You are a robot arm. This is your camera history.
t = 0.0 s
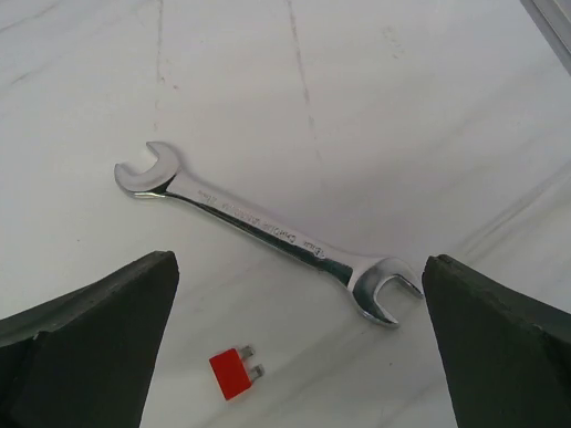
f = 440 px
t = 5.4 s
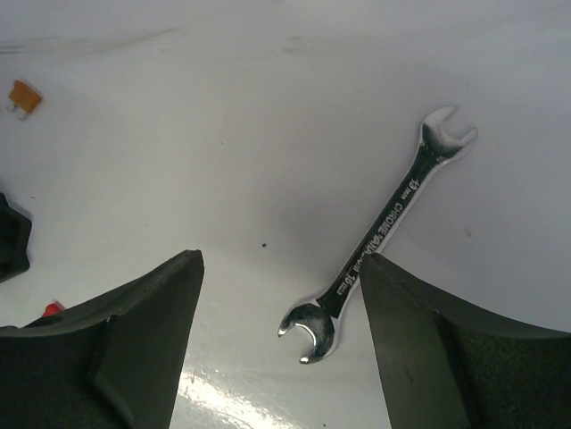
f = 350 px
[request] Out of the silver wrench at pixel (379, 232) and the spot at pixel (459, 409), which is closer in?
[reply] spot at pixel (459, 409)
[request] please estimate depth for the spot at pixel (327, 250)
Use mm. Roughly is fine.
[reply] 194
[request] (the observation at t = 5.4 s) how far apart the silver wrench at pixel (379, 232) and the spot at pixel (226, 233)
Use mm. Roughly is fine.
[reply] 85
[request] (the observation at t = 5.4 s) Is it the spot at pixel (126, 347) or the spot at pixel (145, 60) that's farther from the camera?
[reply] spot at pixel (145, 60)
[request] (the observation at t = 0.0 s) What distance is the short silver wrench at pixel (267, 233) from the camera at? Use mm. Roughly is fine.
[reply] 220
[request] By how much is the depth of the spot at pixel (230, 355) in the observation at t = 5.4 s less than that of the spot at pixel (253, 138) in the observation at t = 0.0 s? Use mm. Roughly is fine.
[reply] 58
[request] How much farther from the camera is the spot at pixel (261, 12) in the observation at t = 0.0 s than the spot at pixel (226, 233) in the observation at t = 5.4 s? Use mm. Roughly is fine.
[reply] 108
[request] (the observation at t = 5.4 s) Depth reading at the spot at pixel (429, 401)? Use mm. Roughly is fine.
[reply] 80
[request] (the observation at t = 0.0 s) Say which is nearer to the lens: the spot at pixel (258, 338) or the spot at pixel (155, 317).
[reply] spot at pixel (155, 317)
